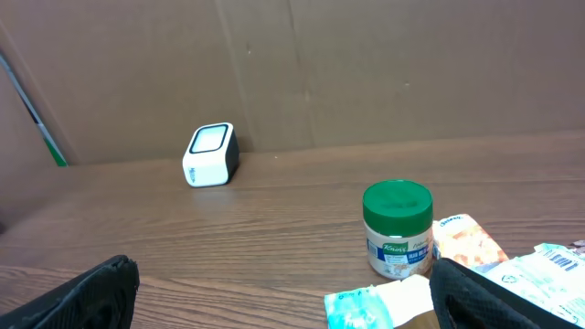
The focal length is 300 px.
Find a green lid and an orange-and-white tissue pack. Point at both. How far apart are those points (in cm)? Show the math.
Green lid: pixel (397, 199), depth ~ 28.5 cm
Orange-and-white tissue pack: pixel (466, 245), depth ~ 29.3 cm
Gap in the image plane ~ 8.6 cm
Depth gap = 29.3 - 28.5 = 0.8 cm
Straight-line distance = sqrt(gap in the image plane**2 + depth gap**2) = sqrt(8.6**2 + 0.8**2) = 8.6 cm
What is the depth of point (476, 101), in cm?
51.6
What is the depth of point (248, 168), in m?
0.617
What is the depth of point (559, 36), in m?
0.444
